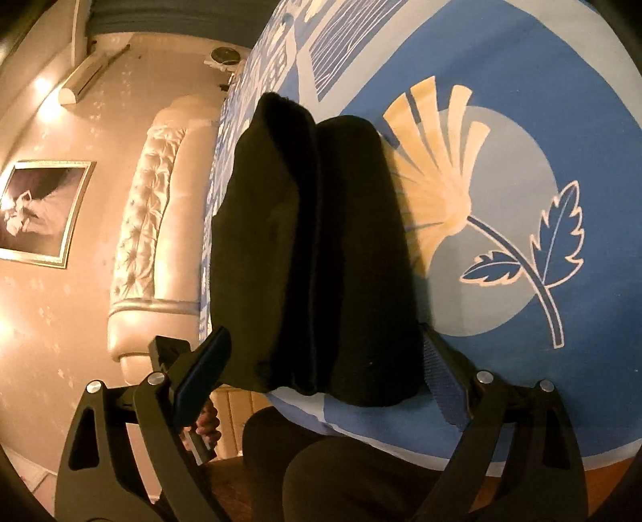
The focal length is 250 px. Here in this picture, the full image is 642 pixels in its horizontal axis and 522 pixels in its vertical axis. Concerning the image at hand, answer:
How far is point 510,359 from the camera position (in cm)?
6.9

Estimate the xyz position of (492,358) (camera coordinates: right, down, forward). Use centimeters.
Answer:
(6.8, 4.0, 7.6)

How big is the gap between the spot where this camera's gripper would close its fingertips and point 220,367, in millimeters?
58

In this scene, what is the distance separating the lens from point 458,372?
0.07m

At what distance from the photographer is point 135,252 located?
1.09 metres

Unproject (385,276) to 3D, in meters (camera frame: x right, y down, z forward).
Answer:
(0.027, 0.007, 0.105)

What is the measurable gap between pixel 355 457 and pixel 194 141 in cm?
175.8

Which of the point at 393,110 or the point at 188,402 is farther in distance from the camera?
the point at 393,110

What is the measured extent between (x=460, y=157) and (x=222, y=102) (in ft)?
6.67

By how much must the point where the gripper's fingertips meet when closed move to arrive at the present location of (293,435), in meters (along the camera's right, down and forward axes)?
(-0.043, 0.216, 0.159)

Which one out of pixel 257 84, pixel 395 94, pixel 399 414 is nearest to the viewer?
pixel 399 414

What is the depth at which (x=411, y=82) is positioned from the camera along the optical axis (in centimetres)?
11.9

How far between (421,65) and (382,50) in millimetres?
57

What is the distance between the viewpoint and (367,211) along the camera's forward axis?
0.12 meters

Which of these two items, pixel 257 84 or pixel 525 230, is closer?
pixel 525 230

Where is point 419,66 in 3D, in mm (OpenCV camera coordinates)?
(61, -122, 112)

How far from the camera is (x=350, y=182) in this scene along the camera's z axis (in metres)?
0.12

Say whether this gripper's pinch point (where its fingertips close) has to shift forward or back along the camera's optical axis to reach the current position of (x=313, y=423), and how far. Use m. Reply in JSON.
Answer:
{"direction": "forward", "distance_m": 0.059}

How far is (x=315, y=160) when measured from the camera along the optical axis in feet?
0.43

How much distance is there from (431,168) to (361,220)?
0.152ft

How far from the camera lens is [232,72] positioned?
1.86m

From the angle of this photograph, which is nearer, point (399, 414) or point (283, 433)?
point (399, 414)

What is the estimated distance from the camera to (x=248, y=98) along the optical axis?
66.3 centimetres

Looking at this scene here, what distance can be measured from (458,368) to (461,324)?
0.083 ft

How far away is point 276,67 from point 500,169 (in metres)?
0.56

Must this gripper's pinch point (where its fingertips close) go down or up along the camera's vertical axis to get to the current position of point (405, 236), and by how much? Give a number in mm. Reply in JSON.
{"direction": "up", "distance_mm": 48}

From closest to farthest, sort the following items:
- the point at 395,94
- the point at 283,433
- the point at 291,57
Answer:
the point at 395,94 < the point at 283,433 < the point at 291,57
